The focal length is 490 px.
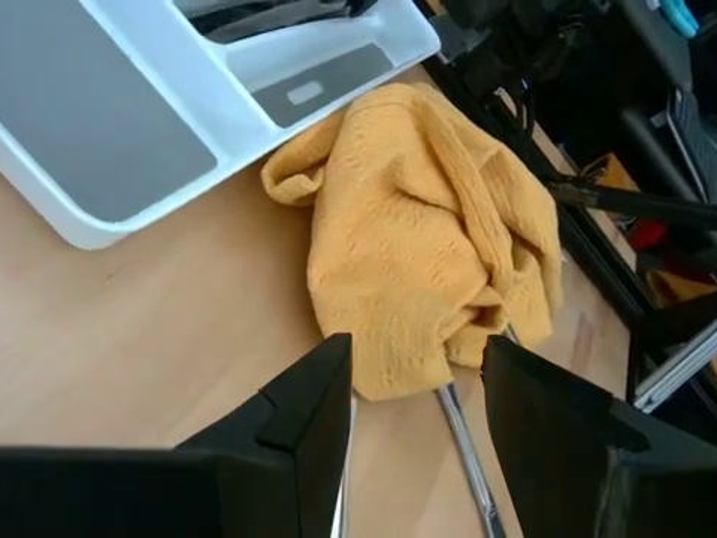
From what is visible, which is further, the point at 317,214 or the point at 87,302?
the point at 317,214

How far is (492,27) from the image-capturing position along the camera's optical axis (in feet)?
1.593

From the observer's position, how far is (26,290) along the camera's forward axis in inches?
7.87

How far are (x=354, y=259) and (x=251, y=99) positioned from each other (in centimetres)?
10.5

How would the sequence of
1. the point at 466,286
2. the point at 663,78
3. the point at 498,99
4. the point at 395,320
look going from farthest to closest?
the point at 663,78 > the point at 498,99 > the point at 466,286 > the point at 395,320

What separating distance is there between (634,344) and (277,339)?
0.485m

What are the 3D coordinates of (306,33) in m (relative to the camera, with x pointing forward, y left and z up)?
(0.356, 0.038, 0.173)

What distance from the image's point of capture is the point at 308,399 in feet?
0.236

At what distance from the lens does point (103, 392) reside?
0.663 ft

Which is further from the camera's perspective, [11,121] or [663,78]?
[663,78]

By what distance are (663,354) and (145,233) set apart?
56.7cm

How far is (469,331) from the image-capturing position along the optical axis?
12.89 inches

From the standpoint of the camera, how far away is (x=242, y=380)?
0.244 meters

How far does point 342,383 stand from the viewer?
0.090 meters

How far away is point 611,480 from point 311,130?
10.16 inches

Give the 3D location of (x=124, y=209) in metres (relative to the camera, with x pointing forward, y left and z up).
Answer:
(0.237, 0.115, 0.029)

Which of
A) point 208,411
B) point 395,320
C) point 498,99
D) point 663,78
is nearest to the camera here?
point 208,411

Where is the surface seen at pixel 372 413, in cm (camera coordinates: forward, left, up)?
(28.7, -0.8, -8.6)

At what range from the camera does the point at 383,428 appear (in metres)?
0.288

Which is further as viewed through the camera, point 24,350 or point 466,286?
point 466,286

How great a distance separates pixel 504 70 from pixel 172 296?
0.412 meters

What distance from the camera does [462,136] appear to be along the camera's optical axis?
349mm

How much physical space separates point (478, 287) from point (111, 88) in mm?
250
